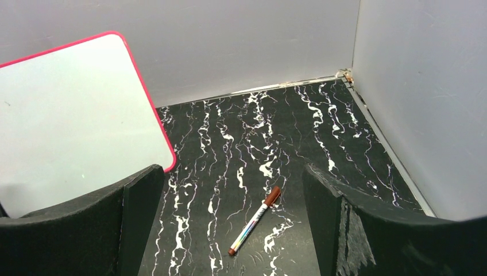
How much more must the gripper move forward for its fingers to be level with the marker near (274, 194)? Measure in millimeters. 128
Left/right offset of the marker near (274, 194) with respect to the end effector? Measure in millimeters. Count right as positive. 64
